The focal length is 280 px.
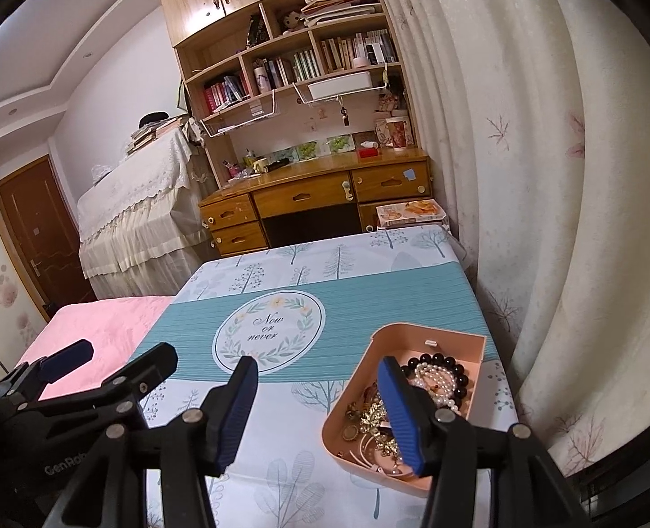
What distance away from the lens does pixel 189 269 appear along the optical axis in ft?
4.86

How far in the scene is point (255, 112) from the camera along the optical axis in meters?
1.54

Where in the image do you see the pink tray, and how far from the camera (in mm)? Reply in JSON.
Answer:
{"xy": [434, 336], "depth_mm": 299}

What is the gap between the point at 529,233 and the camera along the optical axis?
36.5 centimetres

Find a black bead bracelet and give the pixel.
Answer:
[440,359]

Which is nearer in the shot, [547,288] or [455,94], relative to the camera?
[547,288]

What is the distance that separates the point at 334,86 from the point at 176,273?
1381 mm

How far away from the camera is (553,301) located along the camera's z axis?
0.25 m

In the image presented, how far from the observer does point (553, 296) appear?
0.25 metres

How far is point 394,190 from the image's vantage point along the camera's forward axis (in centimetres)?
115.4

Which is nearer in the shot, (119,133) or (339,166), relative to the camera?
(339,166)

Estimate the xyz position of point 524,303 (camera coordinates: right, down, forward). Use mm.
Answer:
(384, 65, 424)

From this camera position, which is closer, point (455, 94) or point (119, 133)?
point (455, 94)

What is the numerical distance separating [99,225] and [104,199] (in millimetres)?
211

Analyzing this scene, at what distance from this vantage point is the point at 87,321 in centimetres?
97.1

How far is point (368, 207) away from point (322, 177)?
0.807ft

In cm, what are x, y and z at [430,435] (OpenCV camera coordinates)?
(3.2, 5.1, 6.7)

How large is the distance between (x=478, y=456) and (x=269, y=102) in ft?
5.83

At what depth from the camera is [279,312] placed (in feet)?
1.57

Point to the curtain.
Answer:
(564,214)
